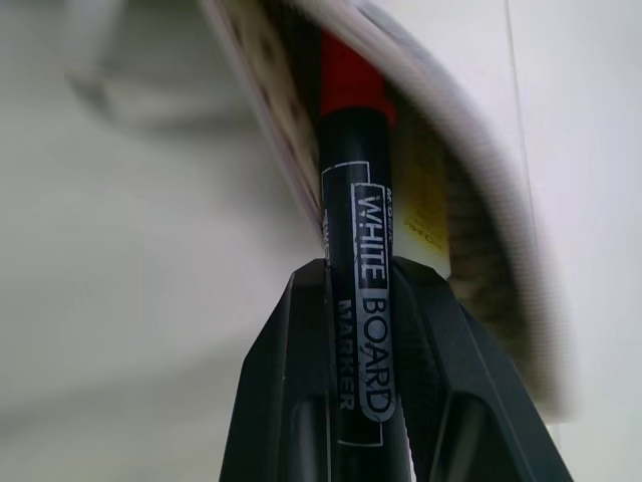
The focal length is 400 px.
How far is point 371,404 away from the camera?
82 millimetres

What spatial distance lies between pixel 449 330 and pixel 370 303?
0.02 metres

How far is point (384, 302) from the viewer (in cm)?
8.8

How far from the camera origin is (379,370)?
3.30 inches

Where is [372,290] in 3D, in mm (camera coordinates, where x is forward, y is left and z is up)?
(89, -13, -11)

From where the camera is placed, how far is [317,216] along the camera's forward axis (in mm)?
105

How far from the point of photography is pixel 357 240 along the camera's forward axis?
90mm

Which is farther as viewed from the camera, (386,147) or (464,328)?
(386,147)

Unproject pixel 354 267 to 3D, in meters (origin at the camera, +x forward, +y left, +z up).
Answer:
(0.090, -0.009, -0.006)

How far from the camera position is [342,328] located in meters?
0.09

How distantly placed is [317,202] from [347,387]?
4.6 centimetres

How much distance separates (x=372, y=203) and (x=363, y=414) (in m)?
0.05

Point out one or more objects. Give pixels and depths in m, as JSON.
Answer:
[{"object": "highlighter", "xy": [419, 205], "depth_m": 0.113}, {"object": "red marker", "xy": [359, 191], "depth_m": 0.091}]

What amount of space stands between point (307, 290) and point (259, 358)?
2.2cm

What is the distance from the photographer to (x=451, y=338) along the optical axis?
6.6 cm

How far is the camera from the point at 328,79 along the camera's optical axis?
0.316ft

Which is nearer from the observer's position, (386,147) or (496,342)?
(496,342)
